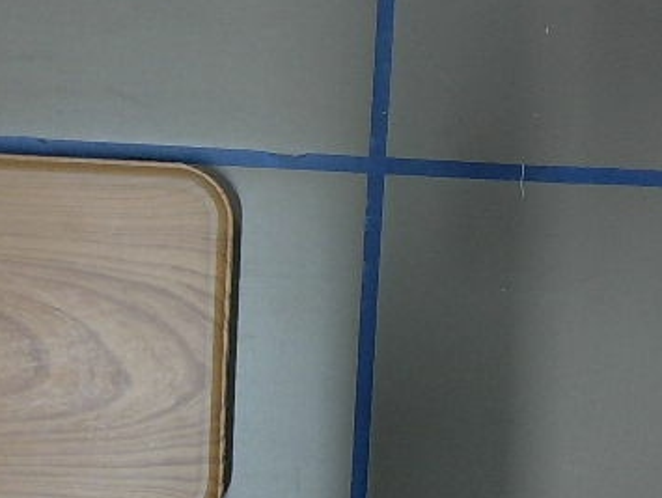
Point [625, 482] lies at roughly 53.1 centimeters from the camera.
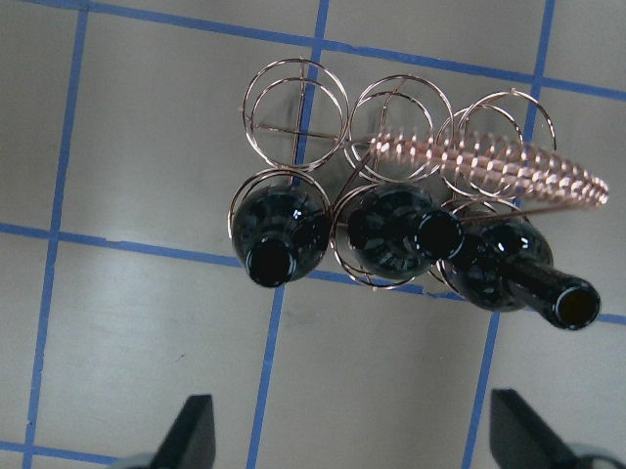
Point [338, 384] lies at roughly 49.5 centimeters from the camera.
